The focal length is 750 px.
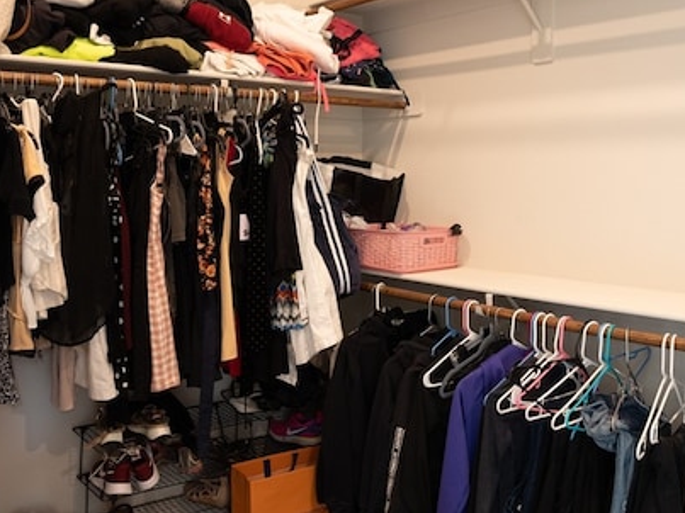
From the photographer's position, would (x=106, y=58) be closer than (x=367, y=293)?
Yes

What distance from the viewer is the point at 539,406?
1.97m

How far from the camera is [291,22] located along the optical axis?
269 cm

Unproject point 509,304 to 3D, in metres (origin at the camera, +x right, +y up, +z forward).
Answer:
(0.57, -0.16, 2.54)

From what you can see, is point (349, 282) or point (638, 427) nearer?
point (638, 427)

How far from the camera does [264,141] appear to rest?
93.2 inches

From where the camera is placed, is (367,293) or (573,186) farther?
(367,293)

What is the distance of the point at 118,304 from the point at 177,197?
1.12ft

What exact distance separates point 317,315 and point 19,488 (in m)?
1.19

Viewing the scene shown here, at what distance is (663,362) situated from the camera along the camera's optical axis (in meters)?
2.11

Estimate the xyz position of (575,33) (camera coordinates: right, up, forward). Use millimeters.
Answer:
(763, 733, 2401)

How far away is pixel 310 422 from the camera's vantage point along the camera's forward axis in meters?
2.78

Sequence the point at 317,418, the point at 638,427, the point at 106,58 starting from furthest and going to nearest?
the point at 317,418, the point at 106,58, the point at 638,427

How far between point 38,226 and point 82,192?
15 centimetres

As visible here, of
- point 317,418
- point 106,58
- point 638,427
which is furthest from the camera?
point 317,418

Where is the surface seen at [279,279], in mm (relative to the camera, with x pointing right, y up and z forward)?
(-187, -68, 2289)

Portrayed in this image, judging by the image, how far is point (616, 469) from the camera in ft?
5.95

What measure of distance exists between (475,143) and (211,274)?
3.71 feet

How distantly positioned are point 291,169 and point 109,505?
138 centimetres

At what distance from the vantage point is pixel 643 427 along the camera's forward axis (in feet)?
6.06

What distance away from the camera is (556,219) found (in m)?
2.51

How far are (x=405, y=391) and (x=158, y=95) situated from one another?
4.20 feet

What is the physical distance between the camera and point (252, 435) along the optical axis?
3.03 metres
